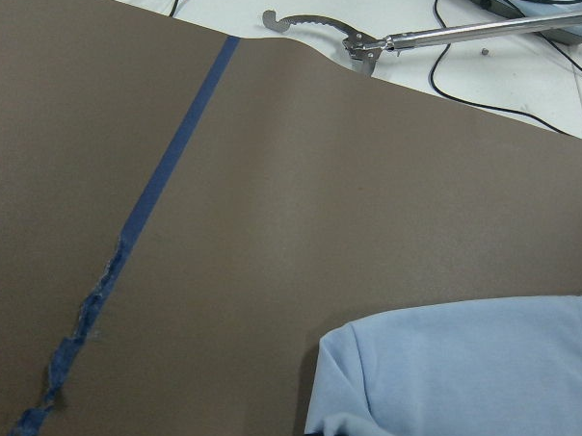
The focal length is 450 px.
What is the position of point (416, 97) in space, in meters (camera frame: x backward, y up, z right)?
(-0.354, 0.095, 0.099)

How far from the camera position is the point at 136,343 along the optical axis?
0.215 m

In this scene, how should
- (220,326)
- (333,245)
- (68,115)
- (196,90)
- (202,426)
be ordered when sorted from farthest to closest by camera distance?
(196,90) > (68,115) > (333,245) > (220,326) > (202,426)

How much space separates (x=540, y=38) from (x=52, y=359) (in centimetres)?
72.6

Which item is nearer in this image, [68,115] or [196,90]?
[68,115]

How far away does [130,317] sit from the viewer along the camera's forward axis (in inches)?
8.72

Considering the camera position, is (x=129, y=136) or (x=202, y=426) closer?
(x=202, y=426)

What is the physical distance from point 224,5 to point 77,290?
0.456 meters

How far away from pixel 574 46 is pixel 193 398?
725 millimetres

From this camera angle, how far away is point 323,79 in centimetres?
34.6

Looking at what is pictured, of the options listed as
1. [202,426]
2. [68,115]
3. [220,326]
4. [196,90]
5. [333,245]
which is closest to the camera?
[202,426]

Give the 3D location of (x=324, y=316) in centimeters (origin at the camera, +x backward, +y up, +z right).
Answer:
(-23.9, -5.3, 1.8)

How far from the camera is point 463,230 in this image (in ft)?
0.944

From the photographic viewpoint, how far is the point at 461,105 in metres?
0.358

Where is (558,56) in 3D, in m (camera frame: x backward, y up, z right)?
(-0.631, 0.230, 0.379)

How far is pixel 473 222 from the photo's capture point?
0.293 meters

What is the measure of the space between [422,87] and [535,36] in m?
0.251

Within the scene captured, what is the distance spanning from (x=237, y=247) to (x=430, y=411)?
131 mm

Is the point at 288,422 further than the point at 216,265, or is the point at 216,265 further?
the point at 216,265

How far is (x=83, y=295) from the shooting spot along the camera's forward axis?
223 mm

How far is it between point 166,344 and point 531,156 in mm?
293

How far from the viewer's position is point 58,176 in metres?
0.259

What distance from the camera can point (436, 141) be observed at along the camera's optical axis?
0.330m
